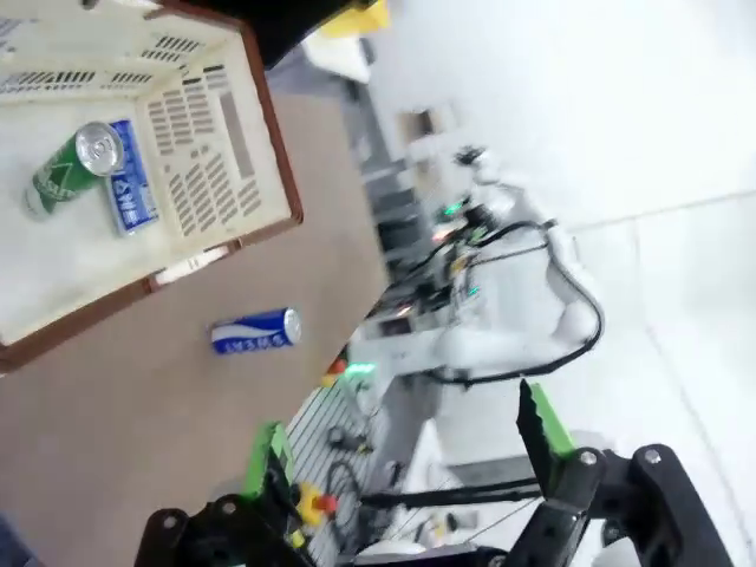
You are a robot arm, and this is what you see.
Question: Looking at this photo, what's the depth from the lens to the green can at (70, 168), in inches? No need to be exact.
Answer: Close to 11 in.

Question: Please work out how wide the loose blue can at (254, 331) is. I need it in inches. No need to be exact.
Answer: Around 2 in across.

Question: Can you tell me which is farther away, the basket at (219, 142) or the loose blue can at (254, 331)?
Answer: My answer is the loose blue can.

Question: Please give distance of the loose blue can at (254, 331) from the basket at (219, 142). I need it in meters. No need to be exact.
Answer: Roughly 0.25 m.

